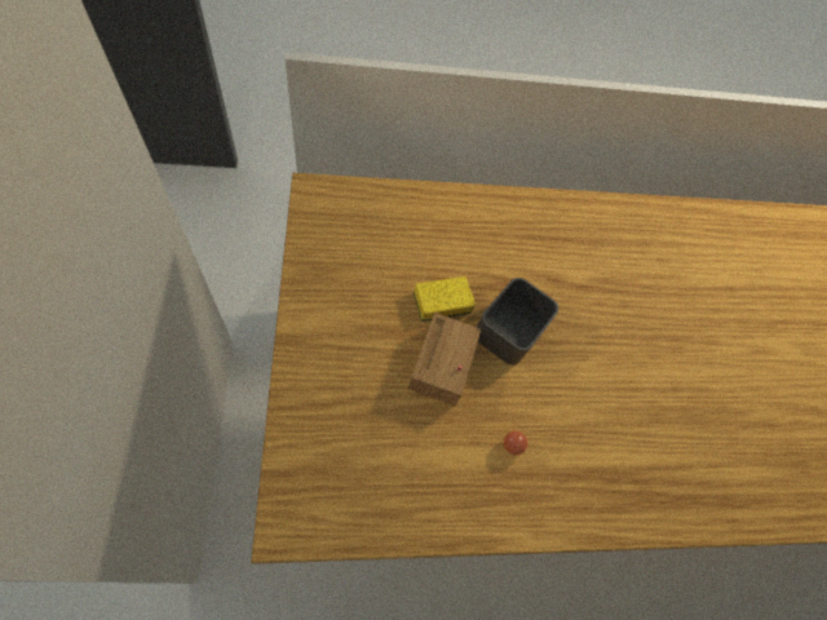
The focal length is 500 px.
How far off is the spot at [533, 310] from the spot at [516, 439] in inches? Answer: 9.4 in
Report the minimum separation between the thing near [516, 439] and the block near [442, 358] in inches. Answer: 3.3 in
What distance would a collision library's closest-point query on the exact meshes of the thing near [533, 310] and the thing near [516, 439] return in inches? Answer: 4.4 in
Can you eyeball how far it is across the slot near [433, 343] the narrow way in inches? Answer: 0.6 in
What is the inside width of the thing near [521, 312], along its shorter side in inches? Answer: 3.2 in
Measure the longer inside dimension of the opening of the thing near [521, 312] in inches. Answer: 4.2 in
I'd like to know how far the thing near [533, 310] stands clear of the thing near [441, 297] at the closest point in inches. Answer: 0.8 in
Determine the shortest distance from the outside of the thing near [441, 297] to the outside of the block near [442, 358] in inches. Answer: 0.4 in
